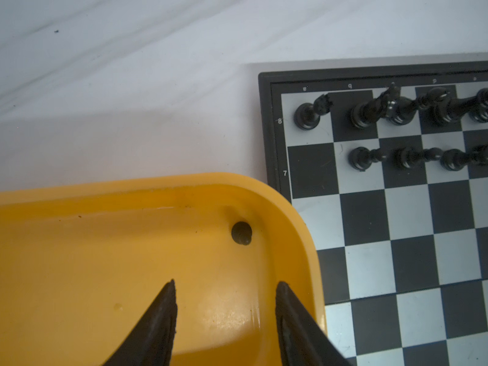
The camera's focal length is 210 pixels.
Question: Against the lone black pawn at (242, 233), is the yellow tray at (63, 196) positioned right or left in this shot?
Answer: left

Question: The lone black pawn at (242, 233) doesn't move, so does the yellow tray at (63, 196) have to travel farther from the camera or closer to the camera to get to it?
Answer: farther

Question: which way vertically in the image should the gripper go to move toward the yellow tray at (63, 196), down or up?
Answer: up

